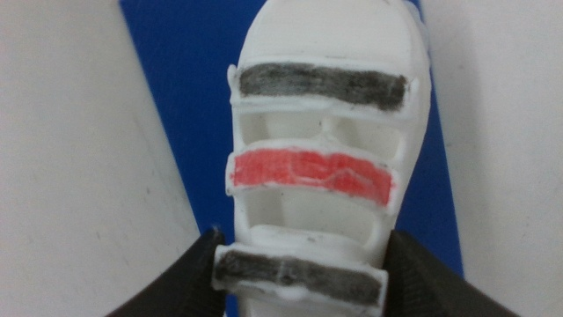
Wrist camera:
- Does the mat near <179, 97> fall at a range of less than 0.06 metres from the camera?
- No.
- Does pixel <427, 58> fall at a range of less than 0.31 metres from the camera?
- Yes.
- Does the sandal near <325, 158> fall at a range of less than 0.2 metres from the camera?
- Yes.
- Does pixel <272, 70> fall at a range of less than 0.2 metres from the camera?
- Yes.
- Does pixel <530, 249> fall at a range of less than 0.3 metres from the camera?
- Yes.
- Does pixel <515, 210> fall at a range of less than 0.1 metres from the camera?
- No.
- From where this photo was taken, how far away is pixel <313, 248>? [metres]
- ~0.094 metres.
